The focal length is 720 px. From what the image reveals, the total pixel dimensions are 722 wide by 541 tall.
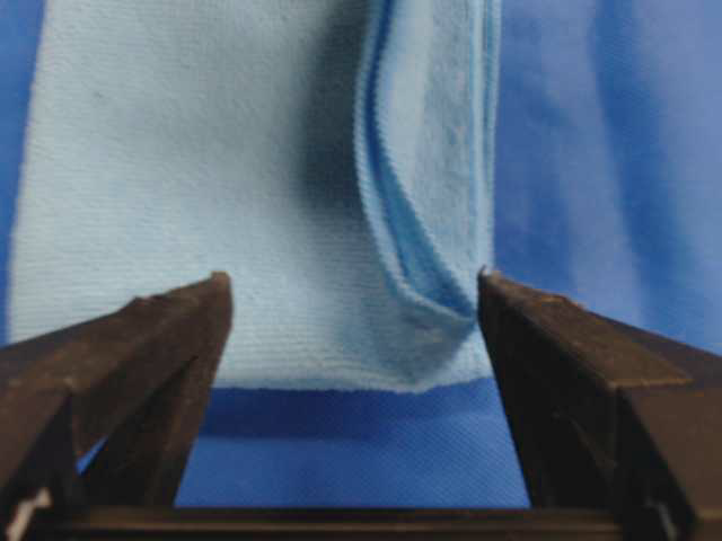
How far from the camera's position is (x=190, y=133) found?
8.14 inches

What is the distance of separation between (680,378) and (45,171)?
0.175m

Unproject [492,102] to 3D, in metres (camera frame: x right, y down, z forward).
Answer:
(0.040, -0.045, 0.197)

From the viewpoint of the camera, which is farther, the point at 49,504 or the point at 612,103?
the point at 612,103

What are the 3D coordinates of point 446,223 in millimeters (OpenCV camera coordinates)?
(26, -11, 187)

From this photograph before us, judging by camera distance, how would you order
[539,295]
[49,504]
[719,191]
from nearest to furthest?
[49,504] < [539,295] < [719,191]

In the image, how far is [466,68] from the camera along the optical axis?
0.194m

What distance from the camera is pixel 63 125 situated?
0.682ft

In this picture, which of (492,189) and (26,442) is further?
(492,189)

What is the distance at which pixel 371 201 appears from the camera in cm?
18.6

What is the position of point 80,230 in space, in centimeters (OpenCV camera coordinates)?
(-7.4, -1.0, 19.9)

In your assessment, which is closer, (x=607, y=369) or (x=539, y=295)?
(x=607, y=369)

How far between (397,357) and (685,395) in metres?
0.091

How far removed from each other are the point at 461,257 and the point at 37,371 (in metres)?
0.113

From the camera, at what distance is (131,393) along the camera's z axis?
104 mm

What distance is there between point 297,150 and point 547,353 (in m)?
0.111

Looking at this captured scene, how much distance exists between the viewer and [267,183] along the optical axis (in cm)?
20.1

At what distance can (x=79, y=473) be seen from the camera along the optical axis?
3.55 inches

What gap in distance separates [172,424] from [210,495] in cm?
6.1

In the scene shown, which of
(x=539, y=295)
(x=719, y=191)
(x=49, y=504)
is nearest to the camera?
(x=49, y=504)

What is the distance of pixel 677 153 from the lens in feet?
0.642

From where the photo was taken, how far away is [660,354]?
10.5 centimetres

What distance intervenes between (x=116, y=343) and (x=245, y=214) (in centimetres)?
9.1
